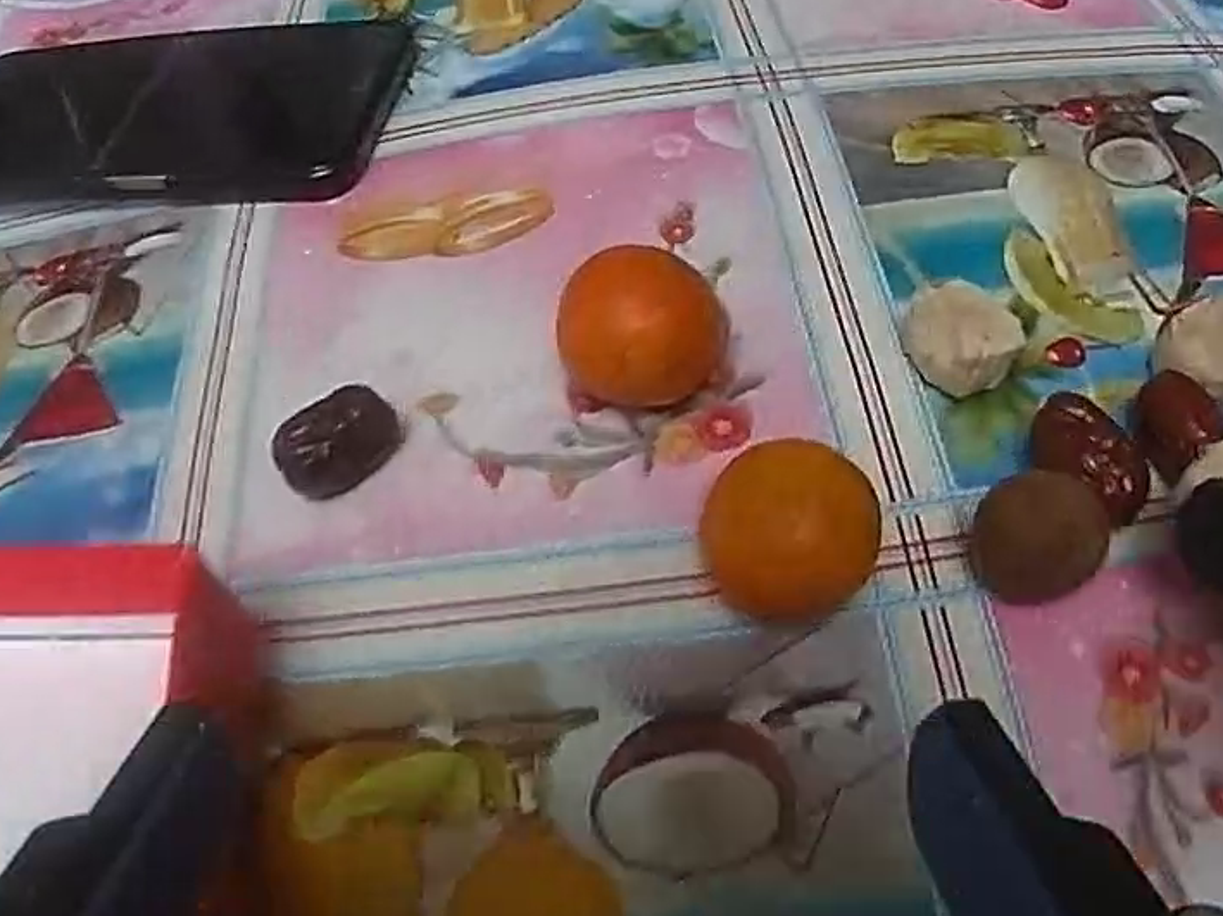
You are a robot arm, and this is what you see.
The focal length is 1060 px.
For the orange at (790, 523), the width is 31 mm.
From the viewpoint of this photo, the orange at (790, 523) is 172 mm away.
